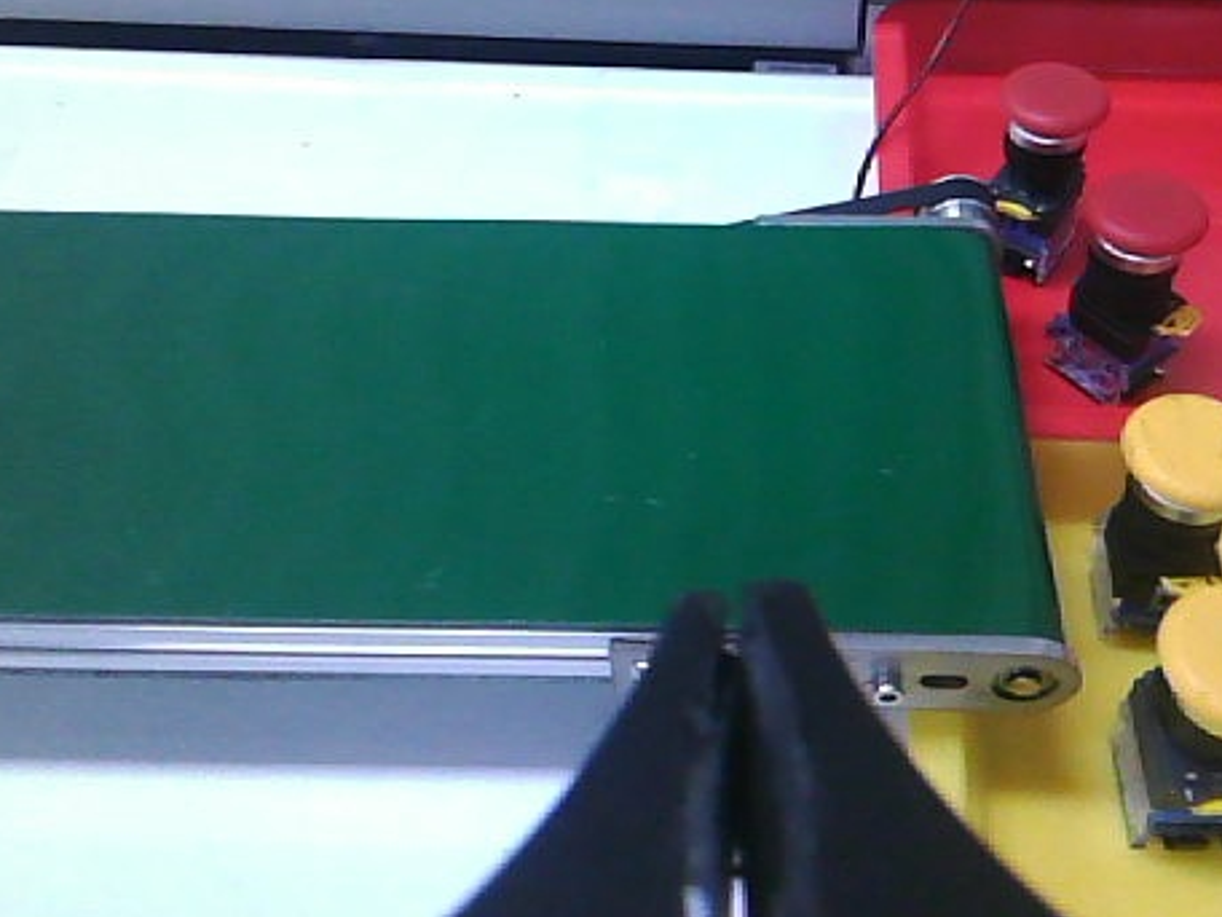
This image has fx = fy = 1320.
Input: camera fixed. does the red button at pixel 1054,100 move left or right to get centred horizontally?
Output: Left
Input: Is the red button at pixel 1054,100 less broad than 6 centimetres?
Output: Yes
